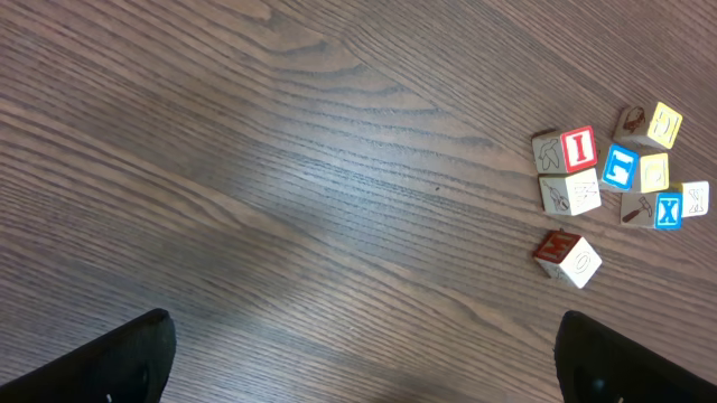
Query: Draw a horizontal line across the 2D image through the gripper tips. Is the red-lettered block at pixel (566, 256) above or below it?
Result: above
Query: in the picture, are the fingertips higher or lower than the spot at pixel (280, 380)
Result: higher
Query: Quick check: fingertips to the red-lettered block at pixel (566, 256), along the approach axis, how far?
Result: 6.2 in
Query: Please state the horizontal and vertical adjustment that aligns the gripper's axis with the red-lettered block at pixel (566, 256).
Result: 6.2 in right; 3.4 in down
